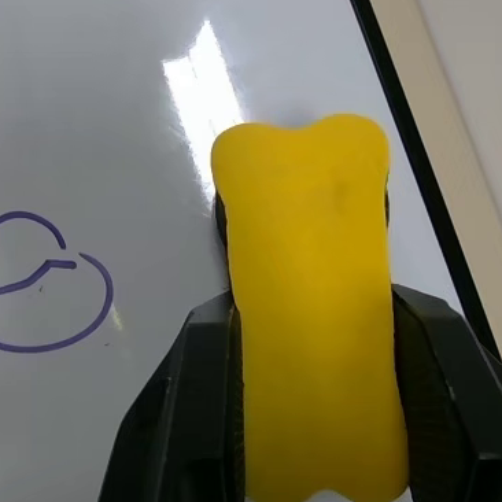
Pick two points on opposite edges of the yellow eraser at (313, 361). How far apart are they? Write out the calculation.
Physical size: about 6.2 cm
Edges: (297, 128), (322, 490)
Size in pixels = sqrt((322 - 297)^2 + (490 - 128)^2) = 363 px
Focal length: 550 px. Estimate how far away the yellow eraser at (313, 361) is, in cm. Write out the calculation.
Distance = focal length * physical size / size in pixels = 550 * 6.2 / 363 = 9.4 cm
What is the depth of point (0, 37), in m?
0.125
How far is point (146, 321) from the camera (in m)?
0.121
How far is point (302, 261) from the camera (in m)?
0.092
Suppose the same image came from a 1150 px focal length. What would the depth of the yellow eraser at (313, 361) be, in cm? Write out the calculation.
Distance = focal length * physical size / size in pixels = 1150 * 6.2 / 363 = 19.6 cm
